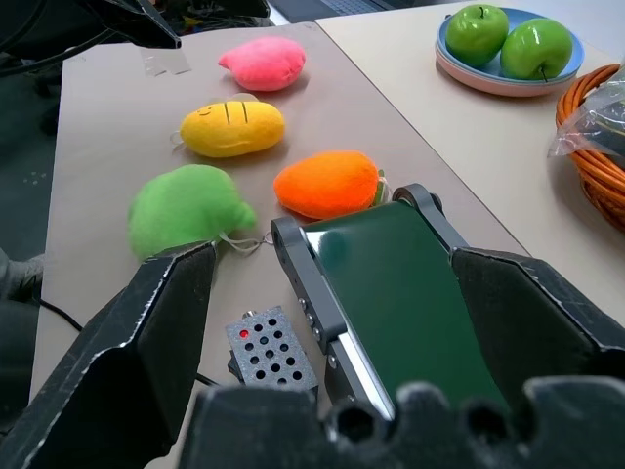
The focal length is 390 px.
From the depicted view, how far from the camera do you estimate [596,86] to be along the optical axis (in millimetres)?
390

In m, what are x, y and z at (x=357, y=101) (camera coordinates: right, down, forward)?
(0.062, -0.163, 0.477)

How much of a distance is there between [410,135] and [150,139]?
285 millimetres

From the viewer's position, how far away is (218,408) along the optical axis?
4.7cm

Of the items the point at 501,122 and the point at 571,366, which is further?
the point at 501,122

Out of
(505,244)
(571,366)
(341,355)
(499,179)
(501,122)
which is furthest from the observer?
(501,122)

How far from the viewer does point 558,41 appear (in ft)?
1.442

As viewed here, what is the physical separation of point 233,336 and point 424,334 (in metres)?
0.113

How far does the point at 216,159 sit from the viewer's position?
0.391 meters

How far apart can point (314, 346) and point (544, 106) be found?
1.417 ft

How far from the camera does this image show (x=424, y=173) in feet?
1.273

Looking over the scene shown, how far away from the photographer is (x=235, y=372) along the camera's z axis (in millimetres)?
230

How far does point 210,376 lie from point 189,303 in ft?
0.631

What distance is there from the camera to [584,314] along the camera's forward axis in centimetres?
6.2

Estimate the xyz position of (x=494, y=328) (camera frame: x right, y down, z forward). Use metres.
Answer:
(0.040, 0.021, 0.083)

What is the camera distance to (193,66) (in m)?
0.524

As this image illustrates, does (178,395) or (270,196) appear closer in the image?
(178,395)

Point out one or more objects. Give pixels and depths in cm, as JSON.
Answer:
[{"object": "pink toy", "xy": [262, 61], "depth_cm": 45.5}]
